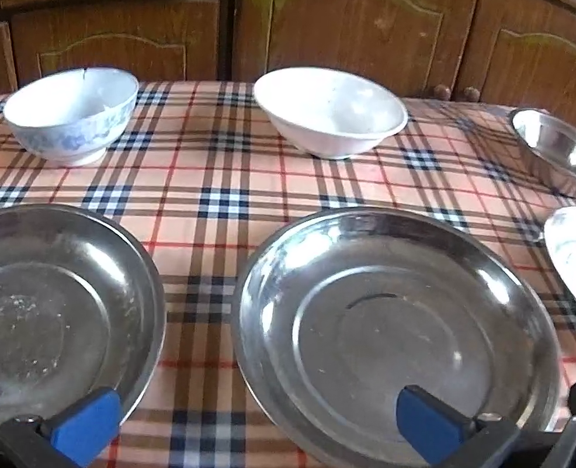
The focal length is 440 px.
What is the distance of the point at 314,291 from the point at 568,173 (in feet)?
1.20

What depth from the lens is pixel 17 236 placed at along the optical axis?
0.29 meters

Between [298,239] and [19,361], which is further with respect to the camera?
[298,239]

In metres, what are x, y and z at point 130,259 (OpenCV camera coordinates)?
(-0.104, 0.016, 0.277)

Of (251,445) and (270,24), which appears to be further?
(270,24)

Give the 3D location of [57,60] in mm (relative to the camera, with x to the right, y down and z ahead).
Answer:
(-397, -322, 654)

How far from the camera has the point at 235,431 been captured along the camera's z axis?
0.718ft

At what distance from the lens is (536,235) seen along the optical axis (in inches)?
15.64

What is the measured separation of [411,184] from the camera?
1.397 feet

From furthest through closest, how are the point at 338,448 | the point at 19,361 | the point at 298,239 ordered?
the point at 298,239 > the point at 19,361 > the point at 338,448

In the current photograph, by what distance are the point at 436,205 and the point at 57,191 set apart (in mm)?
353

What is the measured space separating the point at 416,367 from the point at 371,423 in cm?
5.1

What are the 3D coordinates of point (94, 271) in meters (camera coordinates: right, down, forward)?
(-0.134, 0.024, 0.282)

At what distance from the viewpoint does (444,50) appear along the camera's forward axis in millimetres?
666

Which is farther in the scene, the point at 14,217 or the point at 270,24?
the point at 270,24

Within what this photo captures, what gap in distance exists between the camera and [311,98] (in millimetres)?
479

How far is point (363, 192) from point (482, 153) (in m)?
0.21

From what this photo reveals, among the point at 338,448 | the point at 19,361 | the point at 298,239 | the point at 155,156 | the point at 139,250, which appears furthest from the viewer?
the point at 155,156

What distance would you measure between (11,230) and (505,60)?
2.537ft

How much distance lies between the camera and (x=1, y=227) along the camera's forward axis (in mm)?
283

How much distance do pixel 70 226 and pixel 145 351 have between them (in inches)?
4.94

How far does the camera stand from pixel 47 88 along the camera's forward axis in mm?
387

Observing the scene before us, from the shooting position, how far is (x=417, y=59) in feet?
2.23
